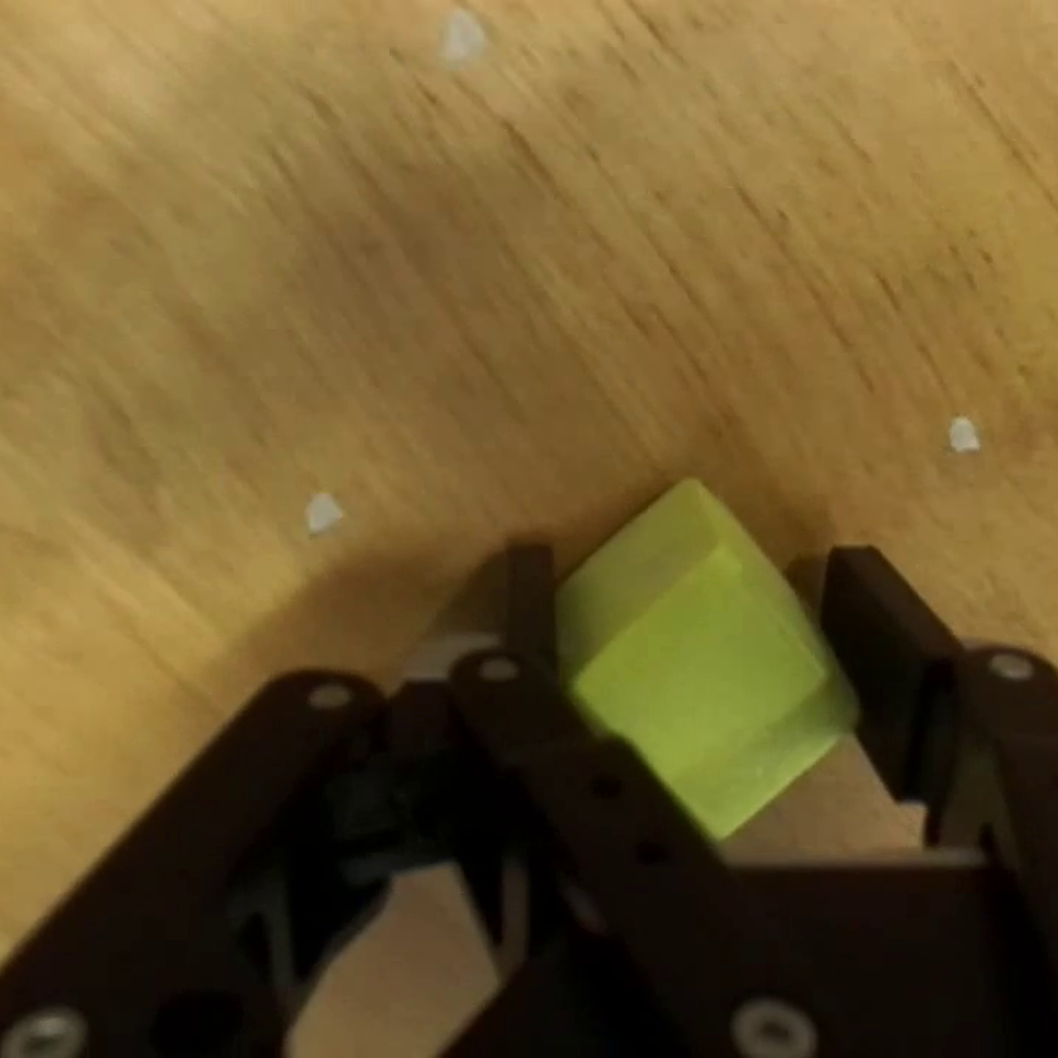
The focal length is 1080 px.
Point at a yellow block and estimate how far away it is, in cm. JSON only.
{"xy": [711, 675], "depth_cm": 14.5}
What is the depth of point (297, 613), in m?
0.170
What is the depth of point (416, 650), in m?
0.172
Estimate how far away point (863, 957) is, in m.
0.086
